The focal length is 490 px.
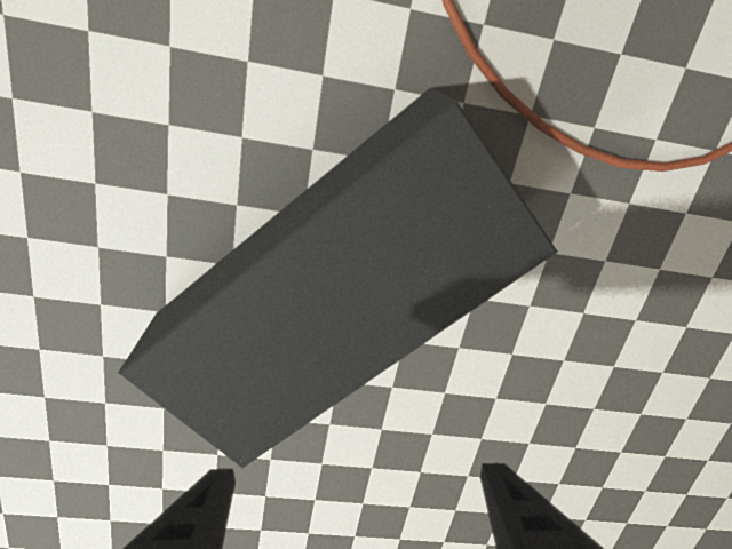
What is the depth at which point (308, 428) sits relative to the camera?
0.227 metres

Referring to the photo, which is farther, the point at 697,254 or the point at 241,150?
the point at 697,254

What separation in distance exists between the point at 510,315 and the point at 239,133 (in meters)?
0.129

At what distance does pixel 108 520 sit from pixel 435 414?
6.69 inches

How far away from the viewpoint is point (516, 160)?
0.180m

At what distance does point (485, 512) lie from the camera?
0.852ft

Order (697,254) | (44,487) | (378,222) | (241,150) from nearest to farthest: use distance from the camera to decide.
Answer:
(378,222)
(241,150)
(697,254)
(44,487)

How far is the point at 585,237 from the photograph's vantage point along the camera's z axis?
7.69 inches

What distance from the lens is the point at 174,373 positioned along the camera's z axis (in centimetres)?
16.2

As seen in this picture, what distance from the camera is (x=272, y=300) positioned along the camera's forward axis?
153 mm

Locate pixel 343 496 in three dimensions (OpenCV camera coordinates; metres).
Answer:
(-0.011, 0.112, 0.248)

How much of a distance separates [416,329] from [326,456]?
108 millimetres

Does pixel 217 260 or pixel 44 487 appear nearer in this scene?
pixel 217 260

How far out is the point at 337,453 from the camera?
235 millimetres

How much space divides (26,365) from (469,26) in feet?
0.702

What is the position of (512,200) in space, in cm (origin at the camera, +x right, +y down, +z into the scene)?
(4.3, -2.2, 14.4)

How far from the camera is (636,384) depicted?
0.752 ft

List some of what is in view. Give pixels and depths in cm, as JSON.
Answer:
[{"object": "box", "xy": [341, 283], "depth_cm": 15.2}]
